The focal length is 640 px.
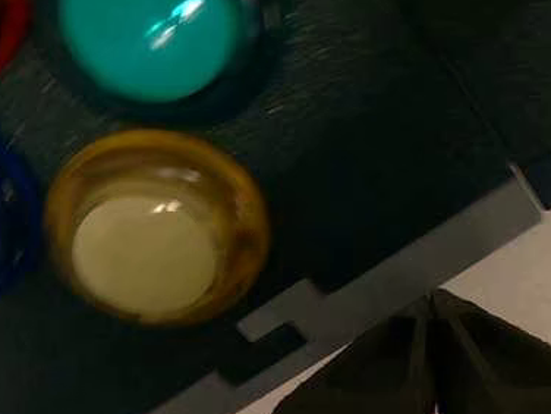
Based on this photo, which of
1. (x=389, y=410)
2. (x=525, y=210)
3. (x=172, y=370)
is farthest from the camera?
(x=172, y=370)

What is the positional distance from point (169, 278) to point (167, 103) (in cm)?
2.7

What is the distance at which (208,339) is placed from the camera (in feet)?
0.40

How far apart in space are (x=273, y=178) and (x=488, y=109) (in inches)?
1.42

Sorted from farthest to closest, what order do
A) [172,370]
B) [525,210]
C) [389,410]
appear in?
[172,370] → [525,210] → [389,410]

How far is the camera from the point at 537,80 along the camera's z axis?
0.09m

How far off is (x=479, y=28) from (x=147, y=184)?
0.177ft

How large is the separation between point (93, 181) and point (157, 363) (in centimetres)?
4.1

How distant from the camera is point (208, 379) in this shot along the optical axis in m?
0.12

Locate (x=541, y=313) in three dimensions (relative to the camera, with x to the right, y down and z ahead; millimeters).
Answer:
(93, 38, 212)

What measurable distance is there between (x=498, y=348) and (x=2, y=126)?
0.08 m

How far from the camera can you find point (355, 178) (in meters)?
0.10

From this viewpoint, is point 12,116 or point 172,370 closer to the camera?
point 12,116

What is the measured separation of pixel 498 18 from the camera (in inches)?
3.50

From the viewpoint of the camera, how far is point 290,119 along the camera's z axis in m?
0.10

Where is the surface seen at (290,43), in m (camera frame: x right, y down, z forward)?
(0.003, -0.024, 0.094)

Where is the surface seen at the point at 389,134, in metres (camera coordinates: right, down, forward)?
(0.018, -0.011, 0.099)

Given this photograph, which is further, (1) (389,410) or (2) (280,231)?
(2) (280,231)

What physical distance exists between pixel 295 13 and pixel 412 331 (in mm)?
57

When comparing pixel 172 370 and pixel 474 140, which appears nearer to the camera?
pixel 474 140

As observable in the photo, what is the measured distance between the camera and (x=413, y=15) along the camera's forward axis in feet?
0.29

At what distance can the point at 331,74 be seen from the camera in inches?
3.76

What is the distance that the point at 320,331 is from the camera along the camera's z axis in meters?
0.12
